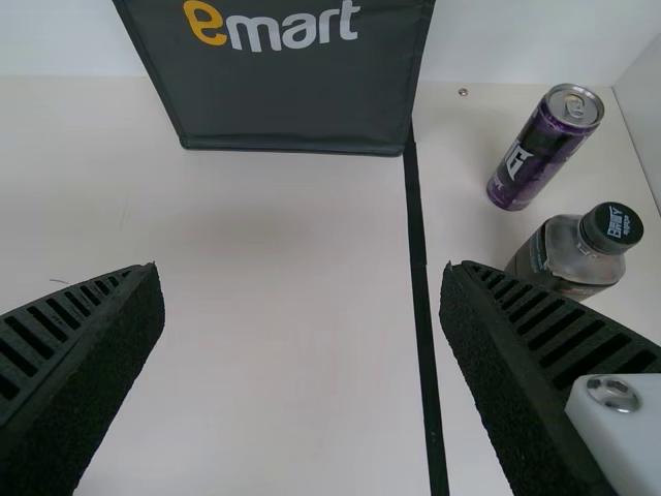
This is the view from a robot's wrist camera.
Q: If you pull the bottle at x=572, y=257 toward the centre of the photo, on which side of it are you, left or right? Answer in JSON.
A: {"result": "left"}
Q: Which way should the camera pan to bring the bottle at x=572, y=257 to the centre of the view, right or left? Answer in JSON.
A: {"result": "right"}
